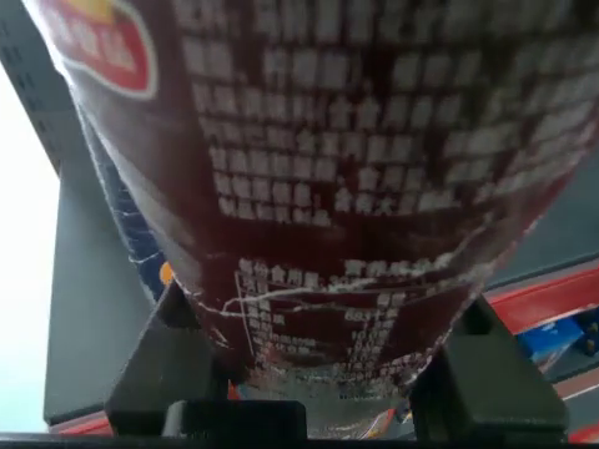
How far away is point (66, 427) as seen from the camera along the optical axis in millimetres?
234

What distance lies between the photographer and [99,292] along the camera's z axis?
0.30m

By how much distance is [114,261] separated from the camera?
32.5 centimetres

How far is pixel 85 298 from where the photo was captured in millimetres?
295

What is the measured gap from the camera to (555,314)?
34.8 cm

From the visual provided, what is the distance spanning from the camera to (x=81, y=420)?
235mm

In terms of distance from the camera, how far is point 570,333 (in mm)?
615
